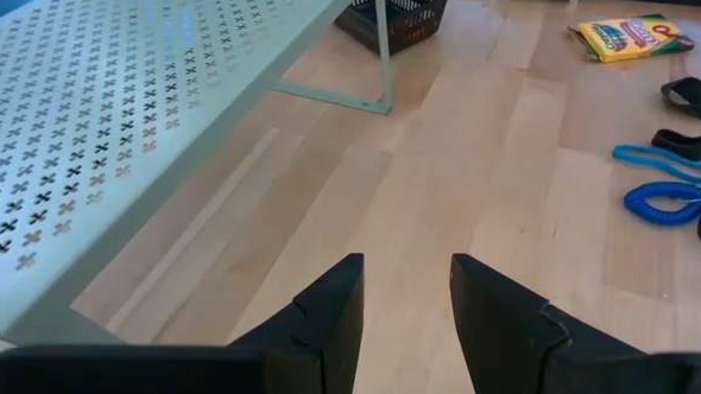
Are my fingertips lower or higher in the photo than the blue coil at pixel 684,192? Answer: lower
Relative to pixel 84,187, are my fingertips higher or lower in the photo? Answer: lower
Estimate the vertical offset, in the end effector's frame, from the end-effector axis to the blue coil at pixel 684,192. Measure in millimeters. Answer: down: 41 millimeters
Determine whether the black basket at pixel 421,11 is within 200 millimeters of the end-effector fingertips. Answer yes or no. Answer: no
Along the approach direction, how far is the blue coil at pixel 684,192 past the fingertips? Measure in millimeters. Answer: 196 millimeters
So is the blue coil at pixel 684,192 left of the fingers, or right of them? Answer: right
